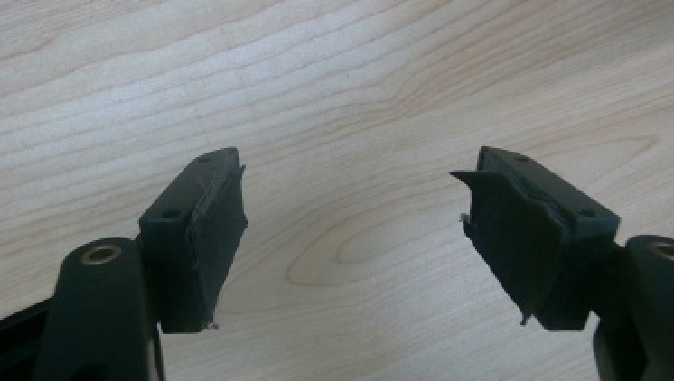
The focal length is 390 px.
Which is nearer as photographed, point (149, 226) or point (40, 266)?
point (149, 226)

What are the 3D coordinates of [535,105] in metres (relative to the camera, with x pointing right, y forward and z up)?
(0.089, 0.176, 0.038)

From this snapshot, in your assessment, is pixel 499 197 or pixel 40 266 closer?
pixel 499 197

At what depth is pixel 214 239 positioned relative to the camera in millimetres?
87

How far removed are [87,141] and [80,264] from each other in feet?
0.360

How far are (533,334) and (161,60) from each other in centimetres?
19.4

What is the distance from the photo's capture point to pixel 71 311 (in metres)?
0.060

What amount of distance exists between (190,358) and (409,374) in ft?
0.283

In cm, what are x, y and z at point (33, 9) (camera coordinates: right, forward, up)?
(-12.9, 16.3, 7.7)

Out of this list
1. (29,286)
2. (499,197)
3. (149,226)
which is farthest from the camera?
(29,286)

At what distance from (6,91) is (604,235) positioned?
211 mm

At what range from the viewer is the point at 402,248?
16.3cm

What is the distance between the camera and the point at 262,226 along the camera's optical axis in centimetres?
16.0

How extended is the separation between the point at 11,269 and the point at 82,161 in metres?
0.049

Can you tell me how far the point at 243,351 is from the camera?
153 millimetres

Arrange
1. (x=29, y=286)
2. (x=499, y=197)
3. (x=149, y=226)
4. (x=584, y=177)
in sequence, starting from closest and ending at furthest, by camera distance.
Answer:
(x=149, y=226)
(x=499, y=197)
(x=29, y=286)
(x=584, y=177)

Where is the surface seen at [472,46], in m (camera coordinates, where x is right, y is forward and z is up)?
(0.061, 0.177, 0.065)

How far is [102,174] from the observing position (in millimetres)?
157

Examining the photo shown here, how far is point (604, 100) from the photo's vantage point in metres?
0.179

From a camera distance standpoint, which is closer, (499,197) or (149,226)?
(149,226)

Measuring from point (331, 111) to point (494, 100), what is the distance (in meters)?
0.073

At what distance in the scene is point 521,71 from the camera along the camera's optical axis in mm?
177

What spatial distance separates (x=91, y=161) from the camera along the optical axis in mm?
157
